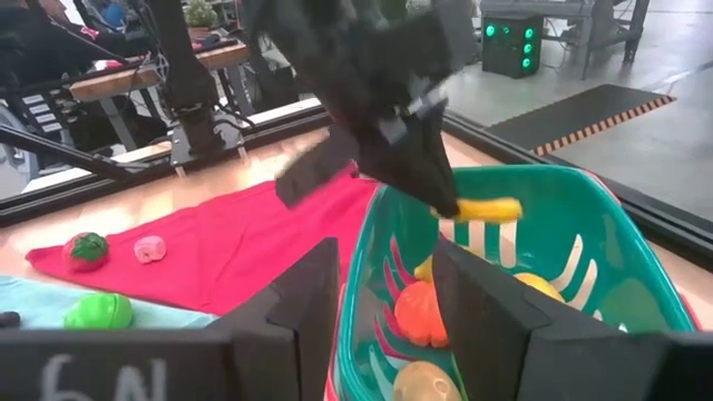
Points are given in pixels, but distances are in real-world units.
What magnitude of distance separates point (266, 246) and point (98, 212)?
33.3cm

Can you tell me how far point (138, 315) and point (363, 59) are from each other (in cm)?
31.6

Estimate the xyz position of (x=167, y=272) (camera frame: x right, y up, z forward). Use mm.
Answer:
(-208, -81, 397)

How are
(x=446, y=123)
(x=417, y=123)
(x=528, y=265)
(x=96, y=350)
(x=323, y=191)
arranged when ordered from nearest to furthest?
1. (x=96, y=350)
2. (x=417, y=123)
3. (x=528, y=265)
4. (x=323, y=191)
5. (x=446, y=123)

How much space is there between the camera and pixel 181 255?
0.42 meters

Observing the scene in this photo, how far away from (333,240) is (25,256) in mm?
559

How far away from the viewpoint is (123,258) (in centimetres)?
43.2

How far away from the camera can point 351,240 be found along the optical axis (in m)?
0.40

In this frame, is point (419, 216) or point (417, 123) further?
point (419, 216)

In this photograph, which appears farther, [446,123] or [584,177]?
[446,123]

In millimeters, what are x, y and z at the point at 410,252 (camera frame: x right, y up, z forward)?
(49, -48, 326)

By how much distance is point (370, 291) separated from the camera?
0.781 feet

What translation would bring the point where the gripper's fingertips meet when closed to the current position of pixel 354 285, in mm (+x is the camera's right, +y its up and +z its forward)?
(-11, -31, 97)

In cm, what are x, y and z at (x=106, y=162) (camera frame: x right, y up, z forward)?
(-40.9, 6.0, 58.7)

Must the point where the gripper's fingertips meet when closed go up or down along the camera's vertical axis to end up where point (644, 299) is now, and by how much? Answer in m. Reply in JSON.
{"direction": "down", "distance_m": 0.033}

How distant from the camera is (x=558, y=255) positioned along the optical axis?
294 millimetres

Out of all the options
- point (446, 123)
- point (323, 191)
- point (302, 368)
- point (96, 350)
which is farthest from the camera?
point (446, 123)

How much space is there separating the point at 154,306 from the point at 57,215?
14.18 inches

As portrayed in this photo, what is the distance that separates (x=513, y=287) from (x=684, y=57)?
4029mm

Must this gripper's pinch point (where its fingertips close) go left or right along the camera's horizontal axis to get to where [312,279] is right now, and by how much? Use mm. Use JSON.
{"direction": "left", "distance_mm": 20}

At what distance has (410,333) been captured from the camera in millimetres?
263

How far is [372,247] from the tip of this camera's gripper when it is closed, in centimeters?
13.9

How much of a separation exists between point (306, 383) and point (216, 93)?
615 mm

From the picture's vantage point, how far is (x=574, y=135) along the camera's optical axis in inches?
85.88

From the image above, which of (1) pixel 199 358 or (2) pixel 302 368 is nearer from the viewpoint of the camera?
(1) pixel 199 358

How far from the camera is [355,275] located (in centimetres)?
21.2

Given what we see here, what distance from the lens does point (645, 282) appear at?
0.597 ft
